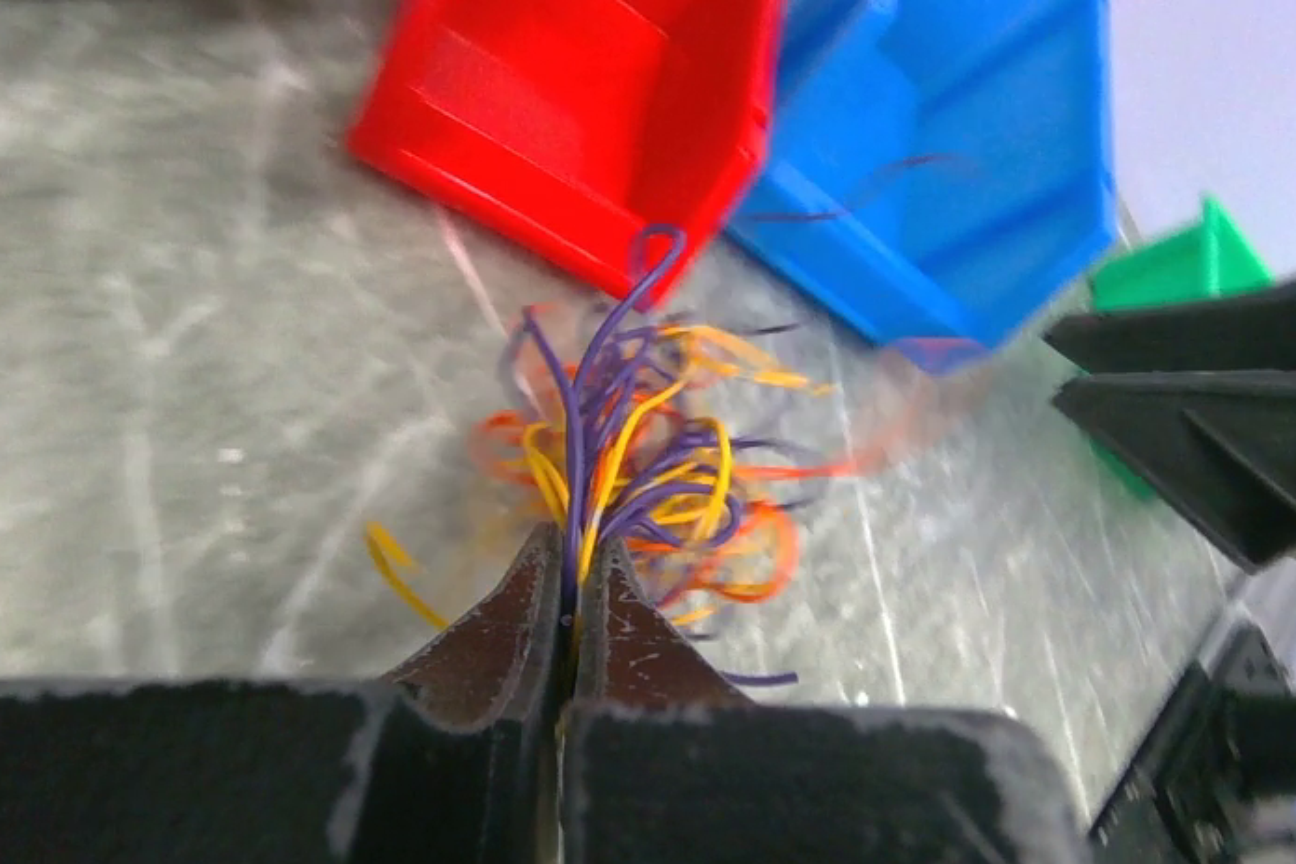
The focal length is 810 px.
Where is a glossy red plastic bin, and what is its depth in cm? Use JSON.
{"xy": [568, 112], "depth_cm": 33.5}
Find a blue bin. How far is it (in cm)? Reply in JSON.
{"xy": [963, 82], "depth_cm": 46.6}
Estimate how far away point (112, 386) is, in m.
0.218
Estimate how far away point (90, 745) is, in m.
0.032
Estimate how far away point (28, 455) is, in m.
0.204
